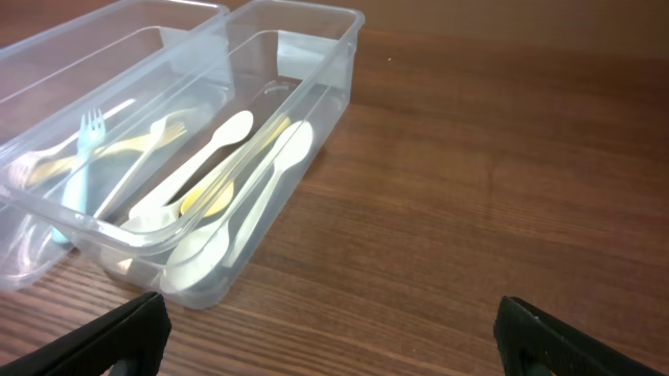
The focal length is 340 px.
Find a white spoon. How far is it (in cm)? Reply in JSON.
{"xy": [233, 131], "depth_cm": 36.0}
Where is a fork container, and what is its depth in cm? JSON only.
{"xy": [180, 62], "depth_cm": 31.4}
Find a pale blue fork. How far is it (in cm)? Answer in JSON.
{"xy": [94, 130], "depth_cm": 25.8}
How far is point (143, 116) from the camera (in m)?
0.300
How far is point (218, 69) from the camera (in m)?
0.365
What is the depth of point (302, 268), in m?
0.254
